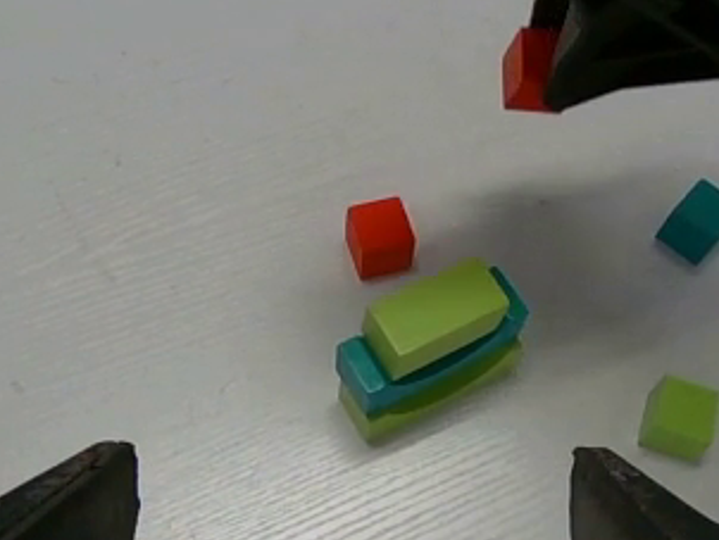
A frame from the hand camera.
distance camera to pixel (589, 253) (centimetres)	44.8
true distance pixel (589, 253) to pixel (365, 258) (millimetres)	111
